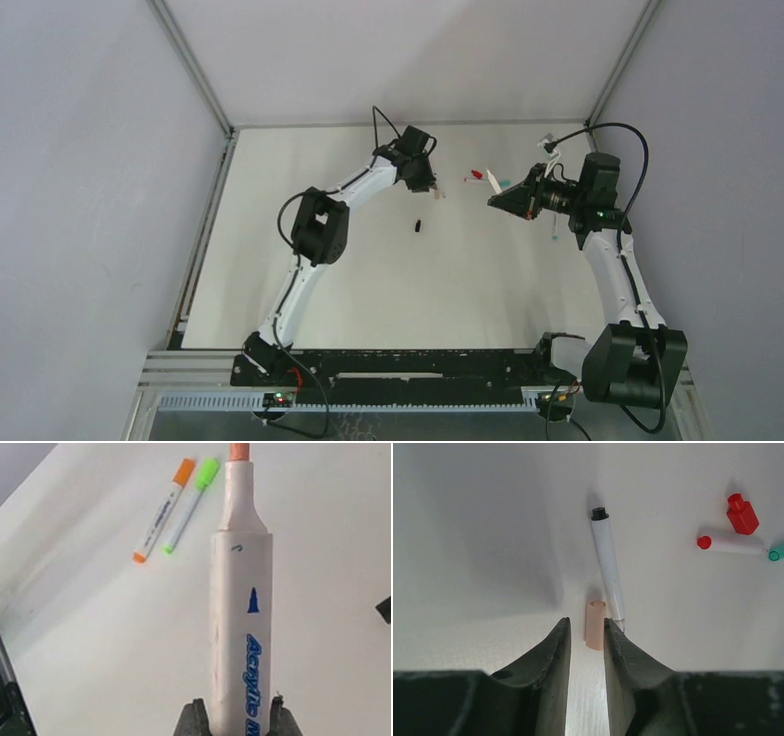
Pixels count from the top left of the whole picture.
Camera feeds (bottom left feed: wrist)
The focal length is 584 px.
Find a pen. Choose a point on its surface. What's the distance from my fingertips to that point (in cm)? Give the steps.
Where the fingertips would meet: pixel (245, 717), depth ≈ 14.9 cm
Pen: pixel (236, 570), depth ≈ 11.1 cm
Forward = object depth − fingertip depth = 11.1 − 14.9 = -3.8 cm
Right of the fingertips ≈ -0.1 cm
Down from the fingertips ≈ -3.2 cm
Distance = √(forward² + right² + down²) = √((-3.8)² + (-0.1)² + (-3.2)²) = 5.0 cm
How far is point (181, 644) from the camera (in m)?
0.52
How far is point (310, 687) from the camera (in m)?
0.43
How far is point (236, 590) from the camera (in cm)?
11.2
